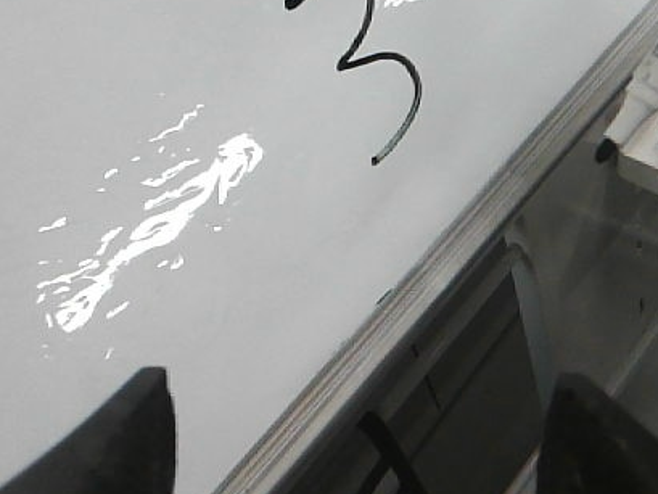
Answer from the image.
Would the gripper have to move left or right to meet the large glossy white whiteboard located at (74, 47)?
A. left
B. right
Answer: A.
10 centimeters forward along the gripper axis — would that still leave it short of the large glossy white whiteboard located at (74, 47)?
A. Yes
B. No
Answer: A.
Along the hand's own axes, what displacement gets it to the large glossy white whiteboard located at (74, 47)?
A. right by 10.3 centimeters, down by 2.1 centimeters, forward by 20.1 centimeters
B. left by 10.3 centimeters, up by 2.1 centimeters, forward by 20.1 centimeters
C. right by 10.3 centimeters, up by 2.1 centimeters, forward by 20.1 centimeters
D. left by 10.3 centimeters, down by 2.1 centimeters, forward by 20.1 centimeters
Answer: B.
